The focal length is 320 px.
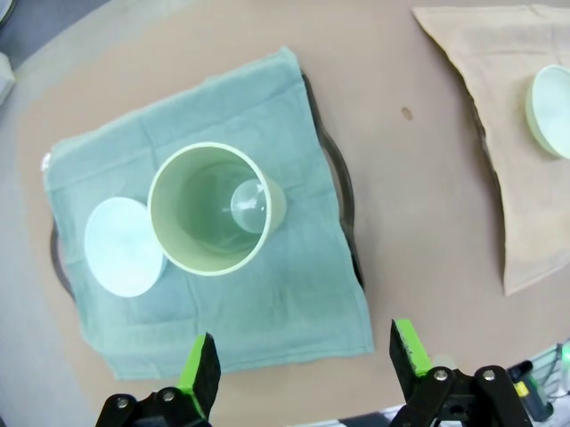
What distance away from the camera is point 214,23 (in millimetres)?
352

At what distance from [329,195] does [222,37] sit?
0.235 m

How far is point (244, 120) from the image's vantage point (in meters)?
0.341

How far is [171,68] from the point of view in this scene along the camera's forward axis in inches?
13.94

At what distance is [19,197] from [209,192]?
0.310 meters

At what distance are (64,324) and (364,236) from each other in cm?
41.6

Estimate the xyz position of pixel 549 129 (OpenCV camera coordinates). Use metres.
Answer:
(0.326, -0.110, 0.280)

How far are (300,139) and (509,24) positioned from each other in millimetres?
345

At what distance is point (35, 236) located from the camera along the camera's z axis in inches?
14.34

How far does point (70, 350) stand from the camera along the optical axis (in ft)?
1.201

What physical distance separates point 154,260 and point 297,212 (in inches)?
6.76

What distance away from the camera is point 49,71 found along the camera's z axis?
35.8cm

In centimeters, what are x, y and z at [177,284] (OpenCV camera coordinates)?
(-11.7, 7.3, 35.2)

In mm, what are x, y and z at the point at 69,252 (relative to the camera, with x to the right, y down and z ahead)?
(-267, 40, 350)

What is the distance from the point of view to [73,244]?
34.9 centimetres

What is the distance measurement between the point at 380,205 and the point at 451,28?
0.256 metres

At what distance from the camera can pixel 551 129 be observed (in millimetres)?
279

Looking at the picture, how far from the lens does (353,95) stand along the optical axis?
0.353m
